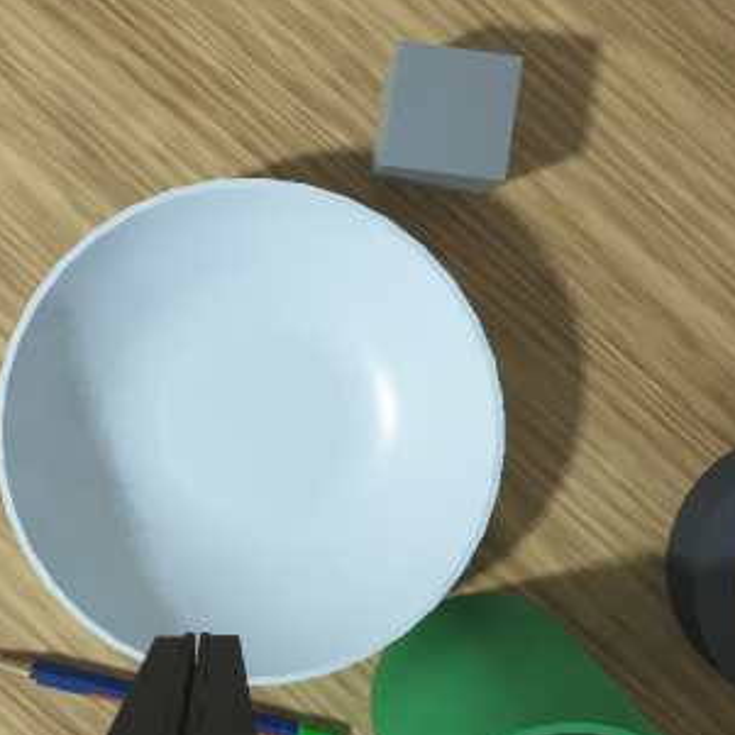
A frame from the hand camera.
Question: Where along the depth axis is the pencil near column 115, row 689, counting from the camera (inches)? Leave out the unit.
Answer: 13.6

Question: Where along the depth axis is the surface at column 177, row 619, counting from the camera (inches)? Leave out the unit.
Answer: 12.9

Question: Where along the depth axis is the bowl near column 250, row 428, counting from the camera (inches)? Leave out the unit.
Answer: 13.7

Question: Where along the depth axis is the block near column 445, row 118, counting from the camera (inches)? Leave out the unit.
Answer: 12.1

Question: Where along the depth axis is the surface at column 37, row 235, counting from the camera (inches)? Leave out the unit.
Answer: 13.3

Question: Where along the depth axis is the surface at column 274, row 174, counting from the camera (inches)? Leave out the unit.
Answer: 13.6

